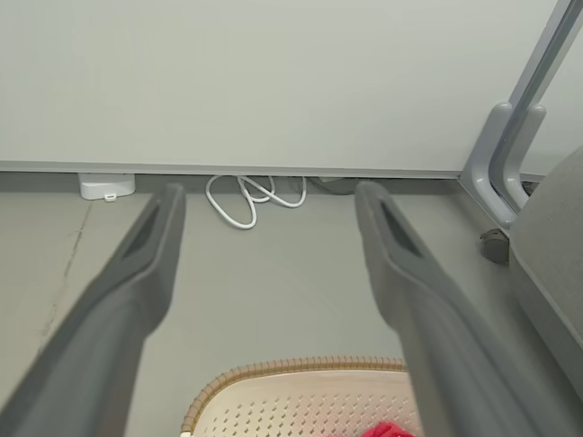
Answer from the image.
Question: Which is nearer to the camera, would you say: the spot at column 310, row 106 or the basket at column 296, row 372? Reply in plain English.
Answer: Of the spot at column 310, row 106 and the basket at column 296, row 372, the one in front from the camera's view is the basket at column 296, row 372.

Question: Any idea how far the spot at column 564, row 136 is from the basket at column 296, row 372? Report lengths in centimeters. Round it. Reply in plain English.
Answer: Between the spot at column 564, row 136 and the basket at column 296, row 372, the distance is 78 cm.

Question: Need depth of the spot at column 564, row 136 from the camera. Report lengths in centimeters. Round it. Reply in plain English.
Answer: The spot at column 564, row 136 has a depth from the camera of 88 cm.

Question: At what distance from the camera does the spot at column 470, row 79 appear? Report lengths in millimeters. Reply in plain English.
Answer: Relative to the camera, the spot at column 470, row 79 sits at a depth of 745 mm.

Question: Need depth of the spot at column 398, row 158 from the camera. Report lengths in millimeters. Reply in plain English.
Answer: The spot at column 398, row 158 appears at a camera distance of 841 mm.

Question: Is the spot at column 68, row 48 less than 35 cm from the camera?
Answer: no

